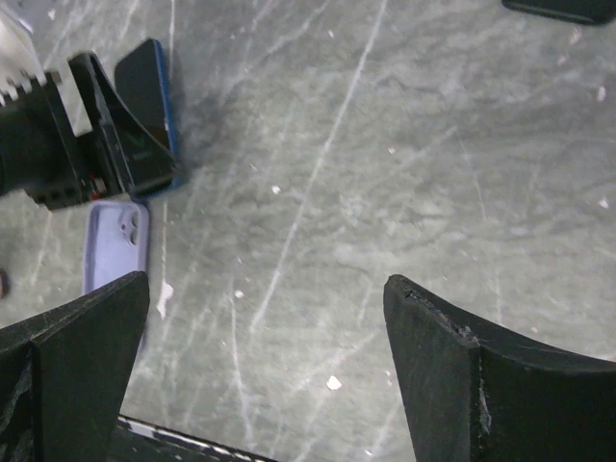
the surface at (116, 131) camera range	308 millimetres.
greater camera distance (the surface at (463, 302), the surface at (6, 387))	The surface at (463, 302).
the surface at (24, 379)-the surface at (343, 205) closer to camera	The surface at (24, 379).
the surface at (219, 329) distance to camera	365 millimetres.
